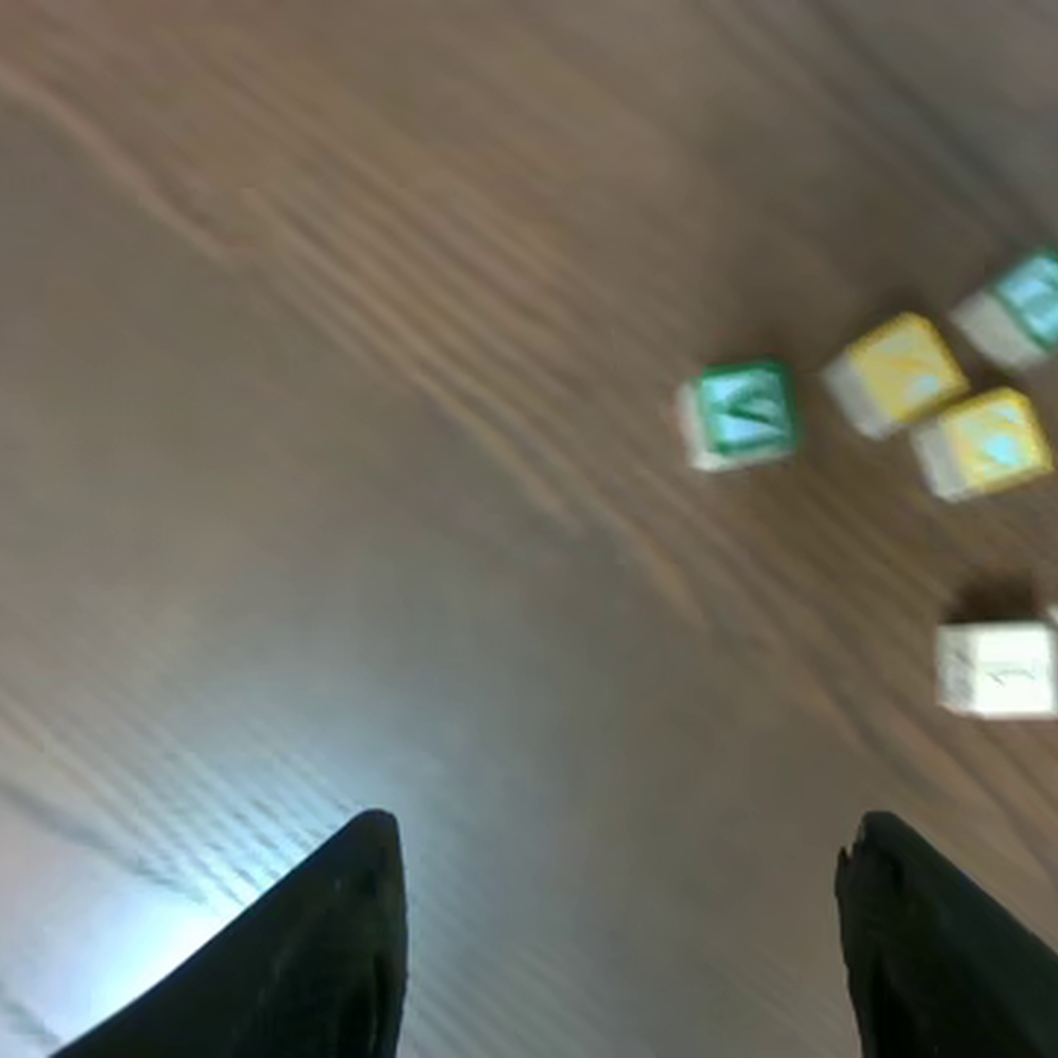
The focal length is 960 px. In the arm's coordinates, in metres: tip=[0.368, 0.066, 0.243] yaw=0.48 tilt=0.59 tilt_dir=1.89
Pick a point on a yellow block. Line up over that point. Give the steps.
Yellow block: at (991, 427)
Spot straight below the gripper: (532, 709)
Gap right in the image ≈ 0.158 m
Gap up in the image ≈ 0.102 m
Image right, in the arm's axes = (cos(yaw), sin(yaw)) = (cos(0.48), sin(0.48)) = (0.887, 0.462)
Image up, in the arm's axes = (-sin(yaw), cos(yaw)) = (-0.462, 0.887)
Move = gap right × image right + gap up × image up = 0.158 × (0.887, 0.462) + 0.102 × (-0.462, 0.887) = (0.093, 0.163) m
Goal = tip + move = (0.368, 0.066) + (0.093, 0.163) = (0.461, 0.229) m
Length of the move = √(0.093² + 0.163²) = 0.188 m
Already lined up (within 0.02 m)? 0.188 ≥ 0.02, so no
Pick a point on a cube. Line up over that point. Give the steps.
Cube: at (1030, 312)
Spot straight below the gripper: (532, 709)
Gap right in the image ≈ 0.173 m
Gap up in the image ≈ 0.144 m
Image right, in the arm's axes = (cos(yaw), sin(yaw)) = (cos(0.48), sin(0.48)) = (0.887, 0.462)
Image up, in the arm's axes = (-sin(yaw), cos(yaw)) = (-0.462, 0.887)
Move = gap right × image right + gap up × image up = 0.173 × (0.887, 0.462) + 0.144 × (-0.462, 0.887) = (0.087, 0.208) m
Goal = tip + move = (0.368, 0.066) + (0.087, 0.208) = (0.455, 0.274) m
Length of the move = √(0.087² + 0.208²) = 0.225 m
Already lined up (within 0.02 m)? 0.225 ≥ 0.02, so no
